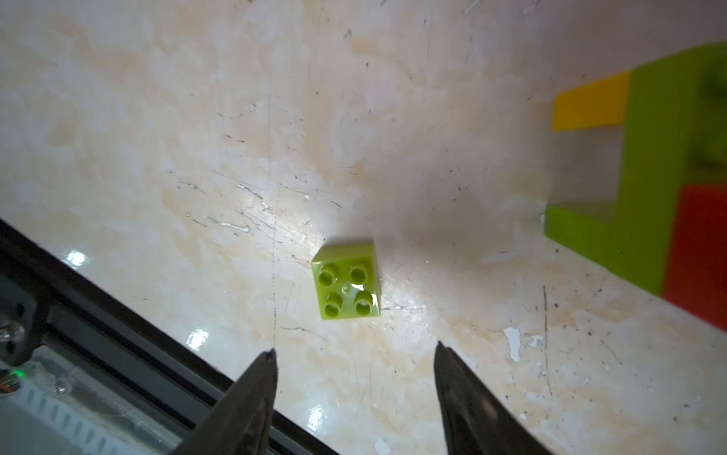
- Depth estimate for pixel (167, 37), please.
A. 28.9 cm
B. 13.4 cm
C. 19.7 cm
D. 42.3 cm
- B.
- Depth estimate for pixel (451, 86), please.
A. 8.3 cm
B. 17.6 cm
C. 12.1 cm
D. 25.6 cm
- C.
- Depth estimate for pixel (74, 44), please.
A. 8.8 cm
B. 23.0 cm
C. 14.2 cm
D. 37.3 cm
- C.
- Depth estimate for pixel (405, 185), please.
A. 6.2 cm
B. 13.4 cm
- B.
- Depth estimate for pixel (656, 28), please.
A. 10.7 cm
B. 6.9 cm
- A.
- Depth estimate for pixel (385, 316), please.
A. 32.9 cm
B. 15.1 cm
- B.
